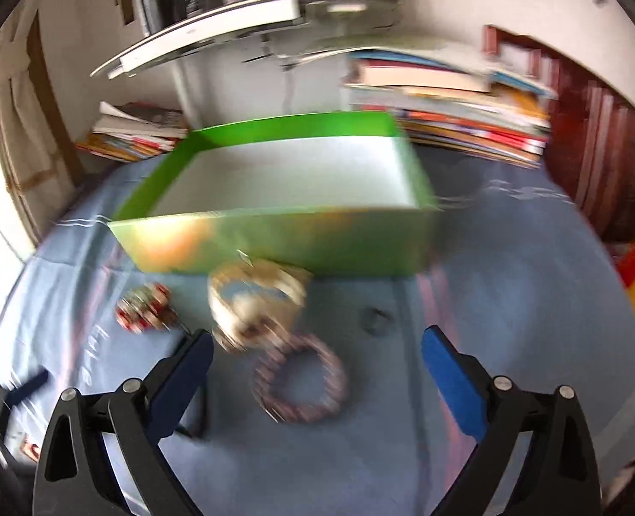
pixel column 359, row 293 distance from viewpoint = 7.8 in
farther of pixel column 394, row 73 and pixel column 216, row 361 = pixel column 394, row 73
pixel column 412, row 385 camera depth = 5.8 in
